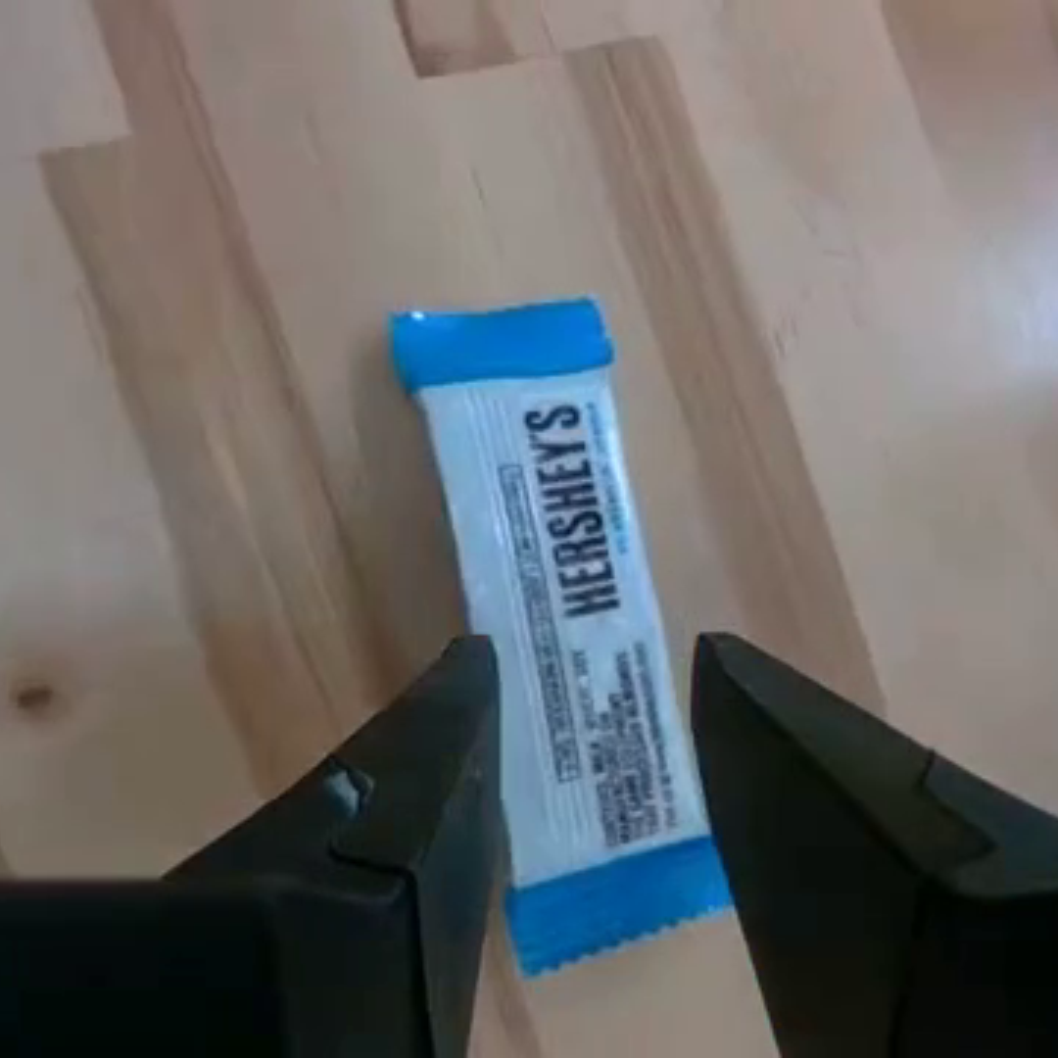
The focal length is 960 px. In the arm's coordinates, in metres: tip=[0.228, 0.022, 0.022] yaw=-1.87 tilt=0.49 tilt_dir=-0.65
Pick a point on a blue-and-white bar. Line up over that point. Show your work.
Blue-and-white bar: pixel (565, 601)
Spot straight below the gripper: (569, 671)
Offset right in the picture: about -0.001 m
Offset up in the picture: about 0.009 m
Picture right, in the arm's axes = (cos(yaw), sin(yaw)) = (cos(-1.87), sin(-1.87)) = (-0.295, -0.956)
Picture up, in the arm's axes = (-sin(yaw), cos(yaw)) = (0.956, -0.295)
Move = offset right * picture right + offset up * picture up = -0.001 * (-0.295, -0.956) + 0.009 * (0.956, -0.295) = (0.009, -0.002) m
Target = tip + move = (0.228, 0.022) + (0.009, -0.002) = (0.237, 0.020) m
Distance to move = sqrt(0.009^2 + (-0.002)^2) = 0.009 m
Lined up before the move (within 0.02 m)? 0.009 < 0.02, so yes
